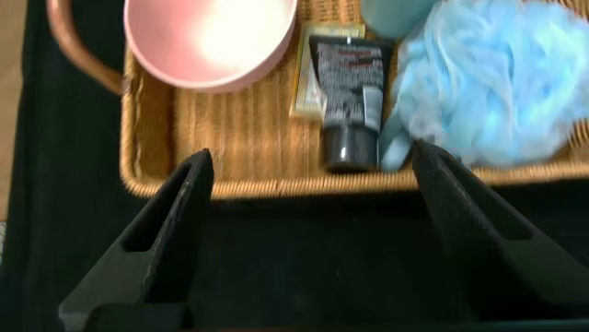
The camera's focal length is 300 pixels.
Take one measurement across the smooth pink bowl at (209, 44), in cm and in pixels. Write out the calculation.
Real size ≈ 13.0 cm
Edge pixels: (130, 46), (287, 46)
Size in pixels = 287 − 130 = 157 px
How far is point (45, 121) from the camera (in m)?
0.34
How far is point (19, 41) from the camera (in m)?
0.36
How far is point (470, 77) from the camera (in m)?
0.19
